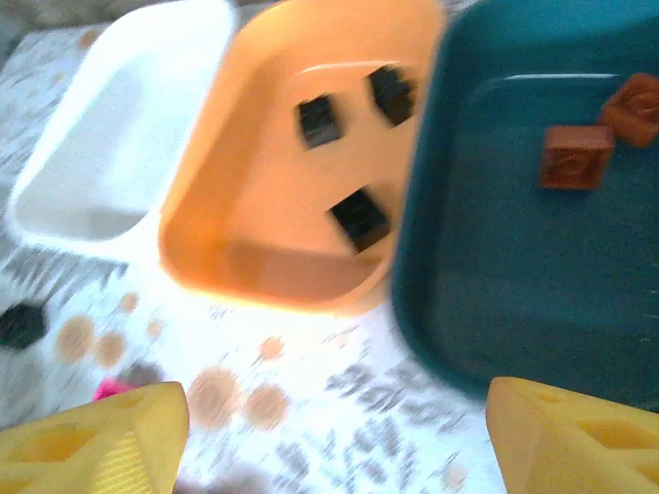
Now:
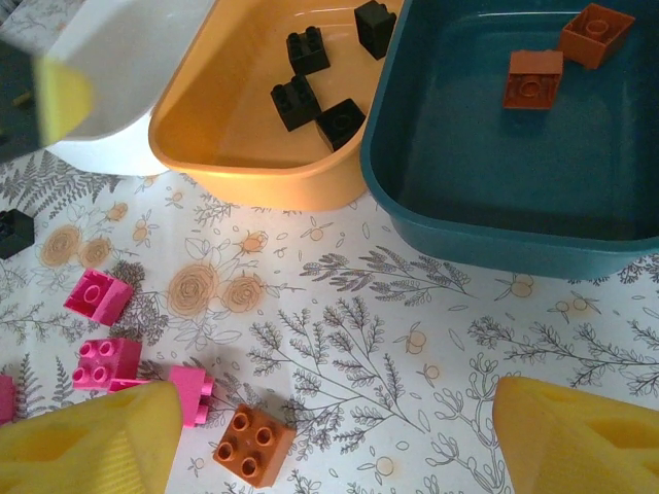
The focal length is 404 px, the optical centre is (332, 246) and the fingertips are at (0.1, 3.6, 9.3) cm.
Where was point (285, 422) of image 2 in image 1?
out of view
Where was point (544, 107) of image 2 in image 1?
[588, 186]
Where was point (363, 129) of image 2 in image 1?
[390, 259]
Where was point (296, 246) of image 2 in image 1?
[318, 354]
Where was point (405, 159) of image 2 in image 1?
[432, 257]
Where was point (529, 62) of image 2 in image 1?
[571, 137]
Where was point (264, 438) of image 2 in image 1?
out of view
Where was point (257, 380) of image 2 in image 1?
out of view
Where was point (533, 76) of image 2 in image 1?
[576, 153]
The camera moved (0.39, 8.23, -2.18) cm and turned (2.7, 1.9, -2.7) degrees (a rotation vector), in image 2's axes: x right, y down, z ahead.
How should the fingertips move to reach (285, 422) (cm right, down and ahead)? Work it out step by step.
Match in image 1: out of view, so can't triangulate
Depth by eye ≈ 23.2 cm
Right of the camera = (x - centre x) · depth / focal length = (285 - 332) · 23.2 / 404 = -2.7 cm
Down from the camera = (y - centre y) · depth / focal length = (422 - 246) · 23.2 / 404 = 10.1 cm
From the fingertips = (right, down, depth) - fingertips = (-2.7, 10.1, 23.2) - (0.1, 3.6, 9.3) = (-2.8, 6.5, 13.9) cm
Would closing now pinch that exact spot? no
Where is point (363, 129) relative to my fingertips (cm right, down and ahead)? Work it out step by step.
Match in image 1: (390, 259)
Lens distortion: small
Corrected for the turn = (390, 259) rotated by (-2.7, -1.9, 2.7) degrees = (375, 280)
Parallax in y = 280 - 129 = 151 px
Pixels from centre = 280 - 246 = 34 px
Depth = (focal length · move down - pixels from centre · move ahead) / parallax = (404 · 8.23 - 34 · (-2.18)) / 151 = (3324.92 - (-74.12)) / 151 = 3399.04 / 151 = 22.5 cm
Right of the camera = (x - centre x) · depth / focal length = (363 - 332) · 22.5 / 404 = 1.7 cm
Down from the camera = (y - centre y) · depth / focal length = (129 - 246) · 22.5 / 404 = -6.5 cm
From the fingertips = (right, down, depth) - fingertips = (1.7, -6.5, 22.5) - (0.1, 3.6, 9.3) = (1.6, -10.1, 13.2) cm
Would closing now pinch that exact spot? no
